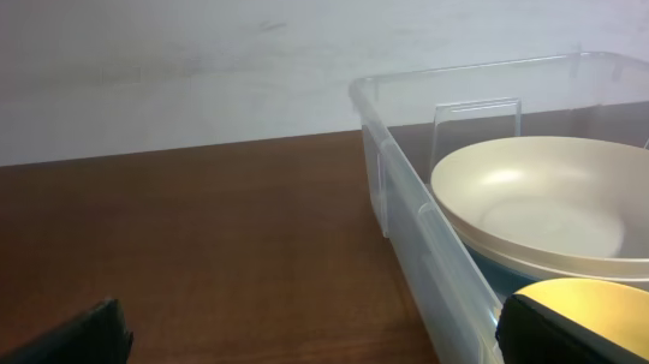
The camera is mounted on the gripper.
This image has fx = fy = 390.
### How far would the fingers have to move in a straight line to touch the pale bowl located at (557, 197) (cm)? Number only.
36.5

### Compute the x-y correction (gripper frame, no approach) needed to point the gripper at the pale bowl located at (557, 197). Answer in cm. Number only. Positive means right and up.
23.2, -10.8

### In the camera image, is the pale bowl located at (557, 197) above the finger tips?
yes

